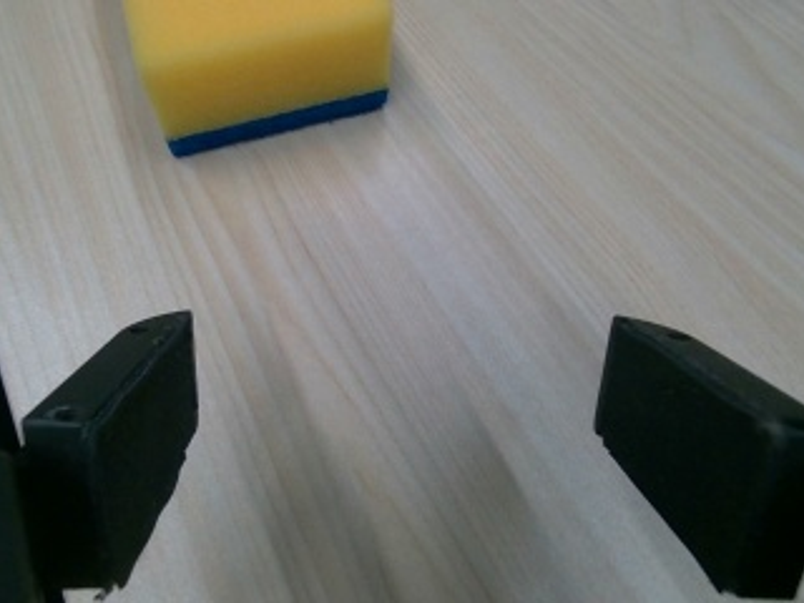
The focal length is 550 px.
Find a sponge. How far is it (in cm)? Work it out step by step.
Pixel: (260, 69)
Opposite edges: (141, 77), (388, 77)
Size in the image = 388 - 141 = 247 px
Physical size ≈ 6.9 cm
Depth = focal length * physical size / size in the image = 550 * 6.9 / 247 = 15.4 cm
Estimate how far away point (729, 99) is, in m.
0.17
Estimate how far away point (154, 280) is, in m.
0.15
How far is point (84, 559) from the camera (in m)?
0.07
